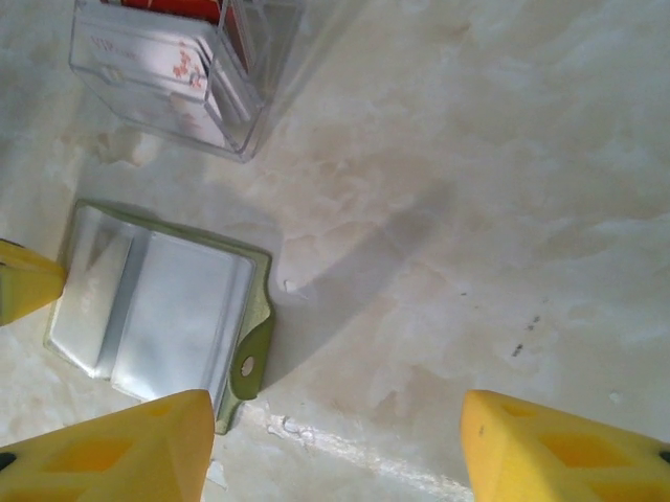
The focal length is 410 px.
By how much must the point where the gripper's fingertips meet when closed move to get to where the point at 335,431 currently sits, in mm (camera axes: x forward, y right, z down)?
(116, 0, 54)

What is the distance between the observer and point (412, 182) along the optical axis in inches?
7.98

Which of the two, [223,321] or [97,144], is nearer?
[223,321]

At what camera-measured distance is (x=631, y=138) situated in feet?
0.561

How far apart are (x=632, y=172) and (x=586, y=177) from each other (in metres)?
0.017

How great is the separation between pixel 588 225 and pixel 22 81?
394 millimetres

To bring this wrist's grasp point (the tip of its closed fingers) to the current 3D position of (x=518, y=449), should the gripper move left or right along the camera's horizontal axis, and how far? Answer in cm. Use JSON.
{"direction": "right", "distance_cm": 2.9}

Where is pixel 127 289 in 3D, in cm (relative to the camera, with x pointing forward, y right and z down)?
(25.1, -12.7, 2.1)

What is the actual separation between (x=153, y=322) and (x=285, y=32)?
0.616ft

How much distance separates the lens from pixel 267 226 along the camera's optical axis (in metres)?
0.230

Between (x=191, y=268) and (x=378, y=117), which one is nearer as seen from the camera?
(x=378, y=117)

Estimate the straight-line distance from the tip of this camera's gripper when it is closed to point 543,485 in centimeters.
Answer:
4.5

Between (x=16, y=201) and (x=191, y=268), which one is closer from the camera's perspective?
(x=191, y=268)

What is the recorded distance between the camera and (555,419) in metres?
0.074

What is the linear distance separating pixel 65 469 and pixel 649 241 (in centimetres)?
20.4

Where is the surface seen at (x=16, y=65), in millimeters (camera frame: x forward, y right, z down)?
(316, -247, -148)

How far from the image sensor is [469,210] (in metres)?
0.192

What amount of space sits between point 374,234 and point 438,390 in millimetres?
81

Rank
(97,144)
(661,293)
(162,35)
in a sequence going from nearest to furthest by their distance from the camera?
1. (661,293)
2. (162,35)
3. (97,144)

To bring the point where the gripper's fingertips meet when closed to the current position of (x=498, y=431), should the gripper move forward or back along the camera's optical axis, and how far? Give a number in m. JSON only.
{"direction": "back", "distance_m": 0.020}

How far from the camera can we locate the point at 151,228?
0.848ft

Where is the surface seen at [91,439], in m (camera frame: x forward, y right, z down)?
(0.070, -0.042, 0.032)

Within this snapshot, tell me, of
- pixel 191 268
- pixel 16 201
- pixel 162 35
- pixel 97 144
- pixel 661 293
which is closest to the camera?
pixel 661 293

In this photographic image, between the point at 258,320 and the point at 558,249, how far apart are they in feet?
0.504

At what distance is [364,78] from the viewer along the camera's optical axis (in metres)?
0.215

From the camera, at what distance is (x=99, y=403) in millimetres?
265

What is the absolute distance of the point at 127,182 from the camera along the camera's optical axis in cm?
26.9
